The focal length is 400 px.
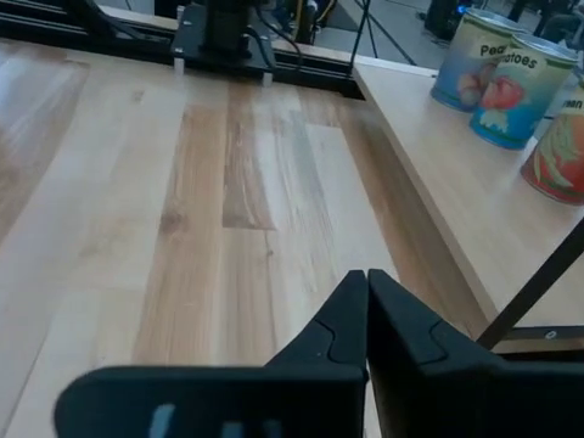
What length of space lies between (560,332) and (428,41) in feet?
13.613

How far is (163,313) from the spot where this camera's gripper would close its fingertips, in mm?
164

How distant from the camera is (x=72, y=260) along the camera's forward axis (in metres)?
0.254

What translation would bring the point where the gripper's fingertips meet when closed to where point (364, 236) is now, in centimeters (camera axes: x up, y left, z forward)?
(0.5, -4.1, 21.6)

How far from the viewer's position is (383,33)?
3604 mm

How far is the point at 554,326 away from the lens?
22.4 cm

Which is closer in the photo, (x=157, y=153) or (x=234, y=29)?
(x=157, y=153)

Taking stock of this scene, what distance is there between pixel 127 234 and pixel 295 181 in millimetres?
150

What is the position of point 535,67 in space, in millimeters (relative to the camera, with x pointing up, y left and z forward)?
(144, -231, 355)

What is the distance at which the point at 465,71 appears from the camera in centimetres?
44.2

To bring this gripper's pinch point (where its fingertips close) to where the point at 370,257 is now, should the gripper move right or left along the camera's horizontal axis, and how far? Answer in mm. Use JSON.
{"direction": "right", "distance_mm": 42}

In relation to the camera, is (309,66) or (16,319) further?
(309,66)

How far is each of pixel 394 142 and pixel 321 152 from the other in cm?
7.7

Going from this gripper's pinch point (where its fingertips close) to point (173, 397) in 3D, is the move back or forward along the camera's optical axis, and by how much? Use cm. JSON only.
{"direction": "back", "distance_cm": 7.2}

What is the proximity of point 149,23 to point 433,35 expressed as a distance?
4140 mm

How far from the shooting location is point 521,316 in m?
0.207

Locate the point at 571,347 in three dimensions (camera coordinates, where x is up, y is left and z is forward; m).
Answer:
(-0.094, -0.203, 0.269)

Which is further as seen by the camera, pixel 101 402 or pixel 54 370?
pixel 54 370

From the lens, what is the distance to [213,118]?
16.64 inches

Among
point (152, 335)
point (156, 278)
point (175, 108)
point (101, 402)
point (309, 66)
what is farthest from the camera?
point (309, 66)

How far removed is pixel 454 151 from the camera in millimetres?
376

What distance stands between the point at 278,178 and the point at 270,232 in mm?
74

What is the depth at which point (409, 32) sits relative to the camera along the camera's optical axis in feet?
12.868

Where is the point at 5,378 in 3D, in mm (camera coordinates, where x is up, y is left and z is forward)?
(-76, 135, 197)

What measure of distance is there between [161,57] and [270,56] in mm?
134

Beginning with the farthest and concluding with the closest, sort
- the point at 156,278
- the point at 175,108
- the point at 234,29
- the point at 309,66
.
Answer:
the point at 309,66, the point at 234,29, the point at 175,108, the point at 156,278

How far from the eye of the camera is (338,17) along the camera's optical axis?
11.420ft
